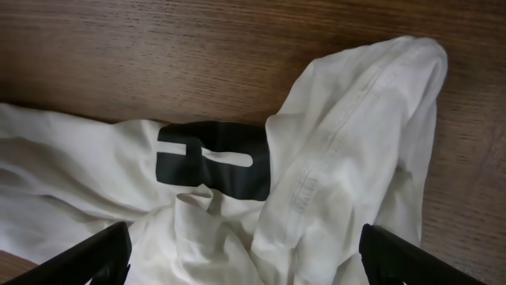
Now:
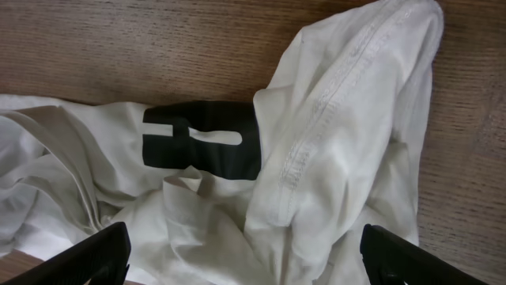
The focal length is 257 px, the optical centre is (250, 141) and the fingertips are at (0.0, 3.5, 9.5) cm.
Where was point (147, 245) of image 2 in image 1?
[155, 261]
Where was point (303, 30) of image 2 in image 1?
[315, 62]
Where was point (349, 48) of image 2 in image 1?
[359, 83]
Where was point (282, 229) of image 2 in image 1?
[288, 251]
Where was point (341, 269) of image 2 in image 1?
out of view
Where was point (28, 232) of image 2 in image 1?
[34, 240]
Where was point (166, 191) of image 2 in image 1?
[178, 208]
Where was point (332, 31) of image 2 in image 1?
[342, 65]
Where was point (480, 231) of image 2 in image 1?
[483, 260]
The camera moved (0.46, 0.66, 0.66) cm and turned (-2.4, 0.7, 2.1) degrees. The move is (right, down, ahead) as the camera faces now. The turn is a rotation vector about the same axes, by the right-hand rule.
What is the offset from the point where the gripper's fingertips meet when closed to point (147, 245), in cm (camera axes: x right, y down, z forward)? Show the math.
Same point in image 1: (155, 261)
Lens distortion: small
Without the rotation = (155, 261) rotated by (2.4, -0.7, -2.1) degrees = (157, 252)
Parallax in x = 157 - 147 = 10 px
Pixels from centre = 157 - 250 = -93 px
Depth = (focal length · move right - pixels from centre · move ahead) / parallax = (257 · 0.46 - (-93) · 0.66) / 10 = (118.22 - (-61.38)) / 10 = 179.6 / 10 = 18.0 cm
Right of the camera = (x - centre x) · depth / focal length = (147 - 250) · 18.0 / 257 = -7.2 cm
Down from the camera = (y - centre y) · depth / focal length = (245 - 141) · 18.0 / 257 = 7.3 cm
Offset = (right, down, depth) - fingertips = (-7.2, 7.3, 18.0) - (0.0, 3.5, 9.5) = (-7.2, 3.8, 8.5) cm
Between the fingers? no
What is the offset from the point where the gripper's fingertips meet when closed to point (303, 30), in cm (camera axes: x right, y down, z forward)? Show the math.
Same point in image 1: (315, 62)
Lens distortion: small
Without the rotation = (315, 62) rotated by (2.4, -0.7, -2.1) degrees = (309, 48)
Parallax in y = 48 - 30 = 18 px
Pixels from centre = 48 - 141 = -93 px
Depth = (focal length · move down - pixels from centre · move ahead) / parallax = (257 · 0.66 - (-93) · 0.66) / 18 = (169.62 - (-61.38)) / 18 = 231 / 18 = 12.8 cm
Right of the camera = (x - centre x) · depth / focal length = (303 - 250) · 12.8 / 257 = 2.6 cm
Down from the camera = (y - centre y) · depth / focal length = (30 - 141) · 12.8 / 257 = -5.5 cm
Offset = (right, down, depth) - fingertips = (2.6, -5.5, 12.8) - (0.0, 3.5, 9.5) = (2.6, -9.0, 3.3) cm
Between the fingers? no
